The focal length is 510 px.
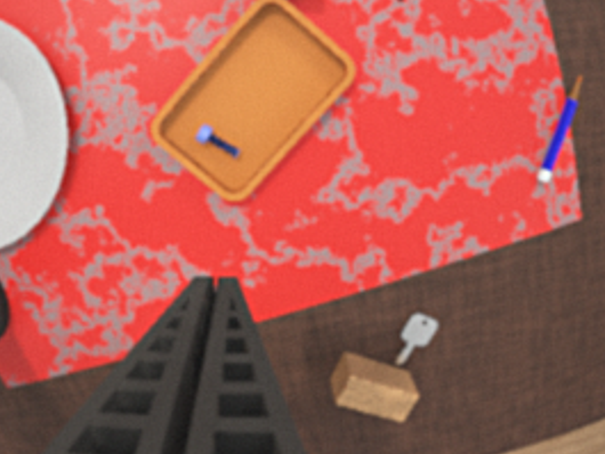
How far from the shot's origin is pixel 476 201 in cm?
37.0

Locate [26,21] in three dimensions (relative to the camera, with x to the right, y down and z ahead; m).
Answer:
(-0.194, -0.151, 0.305)

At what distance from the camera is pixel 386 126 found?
349mm

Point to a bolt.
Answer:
(211, 138)

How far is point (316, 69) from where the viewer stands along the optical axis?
331 millimetres

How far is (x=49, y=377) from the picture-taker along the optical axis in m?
0.390

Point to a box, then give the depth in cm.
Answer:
(373,386), 37.0 cm

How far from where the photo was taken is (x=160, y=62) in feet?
1.062

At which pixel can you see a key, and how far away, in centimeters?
(416, 334), 39.7 centimeters

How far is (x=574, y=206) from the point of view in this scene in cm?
37.7

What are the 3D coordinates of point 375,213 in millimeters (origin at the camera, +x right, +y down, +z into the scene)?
(53, -10, 367)

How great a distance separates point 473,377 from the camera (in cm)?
42.0

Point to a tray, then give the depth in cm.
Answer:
(254, 96), 33.3 cm

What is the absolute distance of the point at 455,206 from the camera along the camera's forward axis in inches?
14.56
